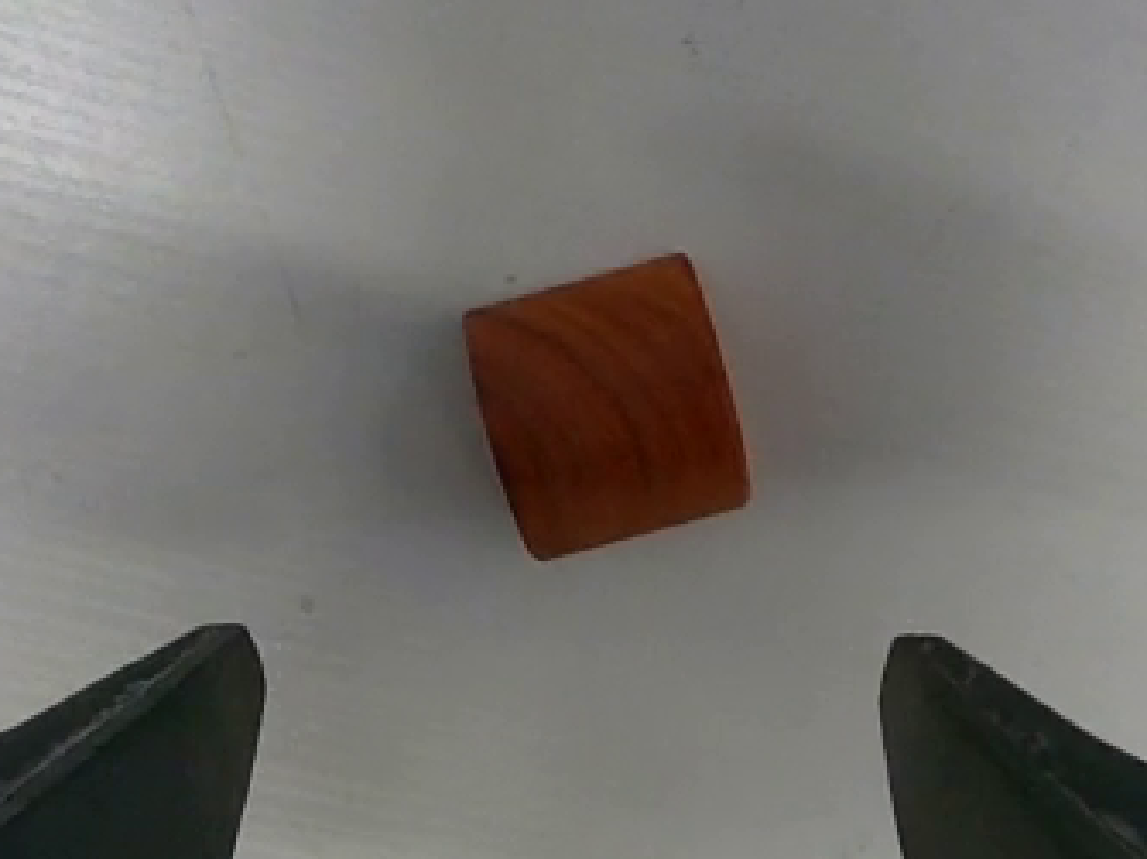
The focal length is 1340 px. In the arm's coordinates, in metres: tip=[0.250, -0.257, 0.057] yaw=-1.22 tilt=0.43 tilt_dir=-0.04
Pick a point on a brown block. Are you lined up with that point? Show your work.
Brown block: at (600, 374)
Spot straight below the gripper: (543, 546)
Error right in the image ~ 0.008 m
Error up in the image ~ 0.023 m
Image right, in the arm's axes = (cos(yaw), sin(yaw)) = (cos(-1.22), sin(-1.22)) = (0.344, -0.939)
Image up, in the arm's axes = (-sin(yaw), cos(yaw)) = (0.939, 0.344)
Move = error right * image right + error up * image up = 0.008 * (0.344, -0.939) + 0.023 * (0.939, 0.344) = (0.024, 0.000) m
New position = tip + move = (0.250, -0.257) + (0.024, 0.000) = (0.274, -0.257) m
Length of the move = sqrt(0.024**2 + 0.000**2) = 0.024 m
Lined up (within 0.02 m)? 0.024 >= 0.02, so no
